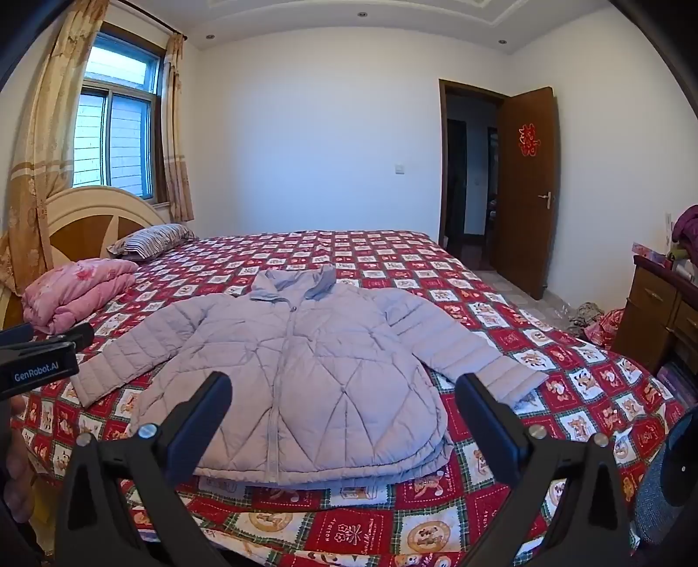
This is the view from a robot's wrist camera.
Q1. What distance is there between pixel (x=306, y=291) and the floor near (x=532, y=305)? Roughly is fine.
A1. 218 cm.

Q2. which one closer to camera, the floor near (x=532, y=305) or pixel (x=442, y=386)?
A2. Pixel (x=442, y=386).

Q3. What is the true 3D distance from pixel (x=156, y=337) to pixel (x=175, y=230)? Roughly is fine.
A3. 134 cm.

Q4. I'm trying to tell which is farther from the camera, pixel (x=323, y=136) or pixel (x=156, y=337).
A4. Pixel (x=323, y=136).

Q5. Of pixel (x=175, y=230) and pixel (x=476, y=224), which lies nearer to the camera?
A5. Pixel (x=175, y=230).

Q6. the depth at pixel (x=334, y=311)? Roughly is fine.
A6. 57 cm.

